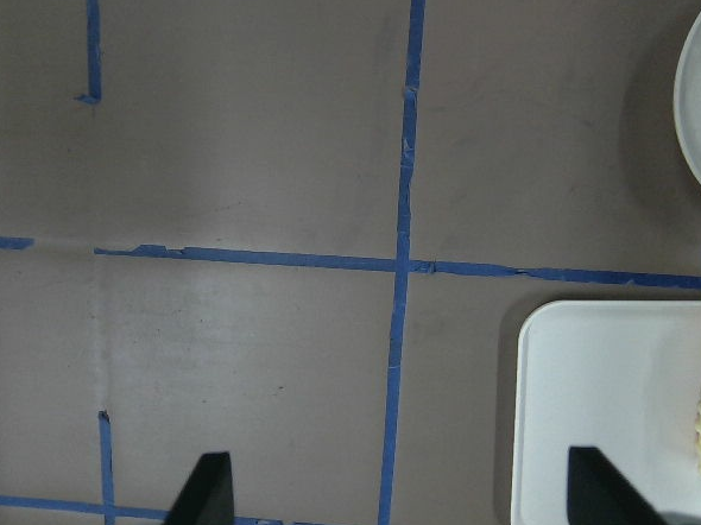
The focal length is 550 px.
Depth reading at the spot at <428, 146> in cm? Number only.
41.7
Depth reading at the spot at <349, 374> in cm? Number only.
45.5
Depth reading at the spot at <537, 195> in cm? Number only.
41.7
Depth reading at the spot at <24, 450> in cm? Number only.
49.3
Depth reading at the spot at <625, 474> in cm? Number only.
45.1
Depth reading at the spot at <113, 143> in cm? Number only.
43.5
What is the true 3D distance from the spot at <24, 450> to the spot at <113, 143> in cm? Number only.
28.8
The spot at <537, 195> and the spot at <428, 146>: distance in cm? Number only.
9.1
